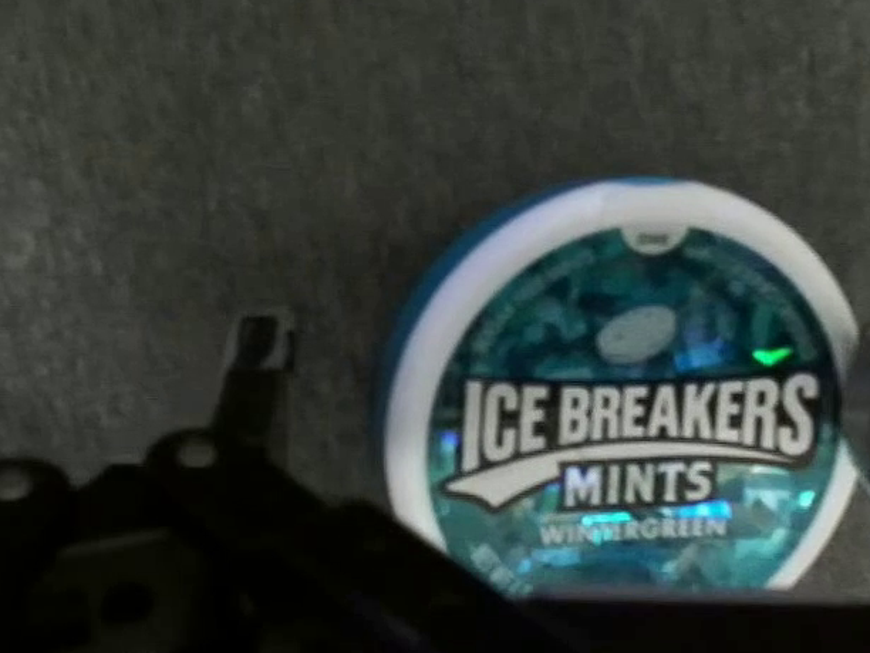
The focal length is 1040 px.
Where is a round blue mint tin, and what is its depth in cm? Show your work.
Location: (621, 343)
Endpoints: (382, 390), (838, 382)
Apparent span = √((838 - 382)² + (390 - 382)²) = 456 px
Physical span ≈ 7.4 cm
Distance = focal length × physical span / apparent span = 1040 × 7.4 / 456 = 16.9 cm
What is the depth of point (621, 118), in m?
0.181
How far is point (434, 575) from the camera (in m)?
0.091
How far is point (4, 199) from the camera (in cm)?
16.6
